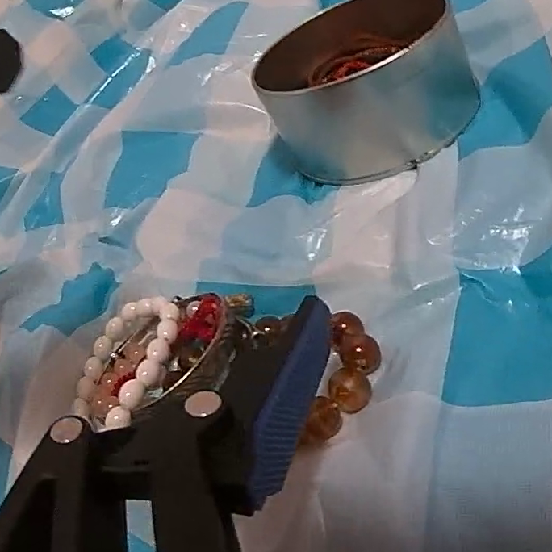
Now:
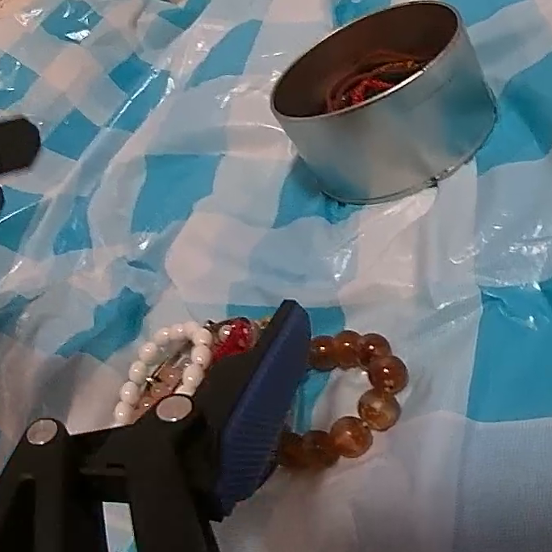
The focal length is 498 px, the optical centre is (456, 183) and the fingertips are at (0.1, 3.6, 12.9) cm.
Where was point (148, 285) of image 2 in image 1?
[119, 261]
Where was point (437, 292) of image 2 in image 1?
[414, 273]
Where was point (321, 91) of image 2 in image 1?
[303, 72]
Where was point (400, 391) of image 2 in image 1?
[373, 371]
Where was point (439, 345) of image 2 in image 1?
[414, 325]
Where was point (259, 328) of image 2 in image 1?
[233, 306]
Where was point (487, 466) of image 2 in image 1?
[463, 452]
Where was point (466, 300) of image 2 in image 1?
[444, 281]
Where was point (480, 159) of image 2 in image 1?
[462, 143]
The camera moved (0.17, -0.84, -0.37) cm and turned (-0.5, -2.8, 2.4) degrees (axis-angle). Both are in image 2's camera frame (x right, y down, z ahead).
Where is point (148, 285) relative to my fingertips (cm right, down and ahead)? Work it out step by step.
Same point in image 1: (119, 261)
Lens distortion: large, but it has little effect on this depth
Without the rotation = (119, 261) rotated by (0.5, 2.8, -2.4) degrees = (157, 267)
Parallax in y = 267 - 285 = -18 px
Pixels from centre = 267 - 183 = 84 px
Depth = (focal length · move down - pixels from centre · move ahead) / parallax = (498 · (-0.84) - 84 · (-0.37)) / (-18) = (-418.32 - (-31.08)) / (-18) = -387.24 / (-18) = 21.5 cm
Right of the camera ≈ -15.7 cm
Down from the camera ≈ 5.2 cm
From the fingertips = (right, down, depth) - fingertips = (-15.7, 5.2, 21.5) - (0.1, 3.6, 12.9) = (-15.8, 1.6, 8.6) cm
Would closing now pinch that exact spot? no
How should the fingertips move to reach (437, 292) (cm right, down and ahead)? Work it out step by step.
Same point in image 1: (414, 273)
Lens distortion: small
Without the rotation = (414, 273) rotated by (0.5, 2.8, -2.4) degrees = (442, 269)
Parallax in y = 269 - 292 = -23 px
Pixels from centre = 269 - 183 = 86 px
Depth = (focal length · move down - pixels from centre · move ahead) / parallax = (498 · (-0.84) - 86 · (-0.37)) / (-23) = (-418.32 - (-31.82)) / (-23) = -386.5 / (-23) = 16.8 cm
Right of the camera = (x - centre x) · depth / focal length = (437 - 456) · 16.8 / 498 = -0.6 cm
Down from the camera = (y - centre y) · depth / focal length = (292 - 183) · 16.8 / 498 = 3.7 cm
From the fingertips = (right, down, depth) - fingertips = (-0.6, 3.7, 16.8) - (0.1, 3.6, 12.9) = (-0.7, 0.1, 3.9) cm
Would closing now pinch that exact spot? no
